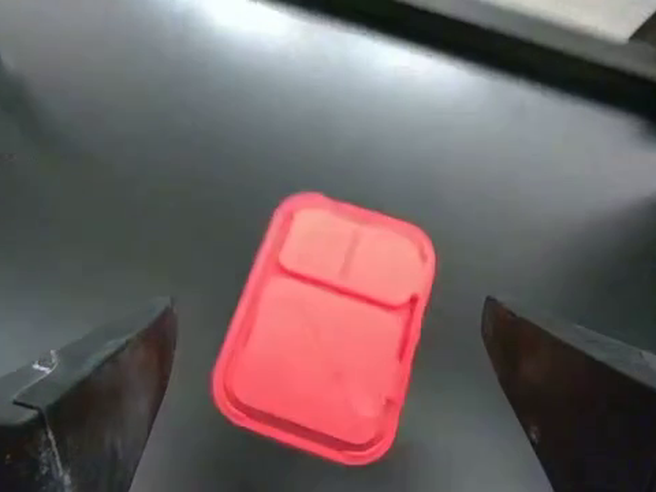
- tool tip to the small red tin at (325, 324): 0.8 centimetres.
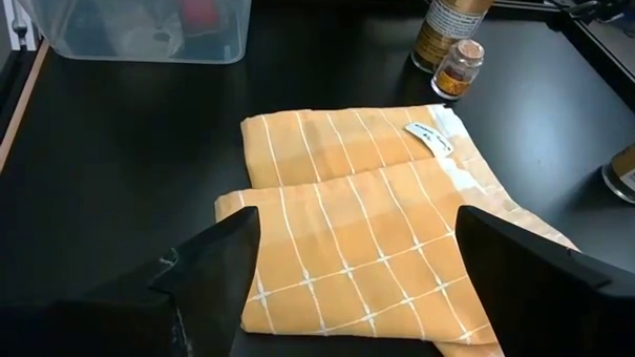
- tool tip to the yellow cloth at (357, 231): 15.4 centimetres.
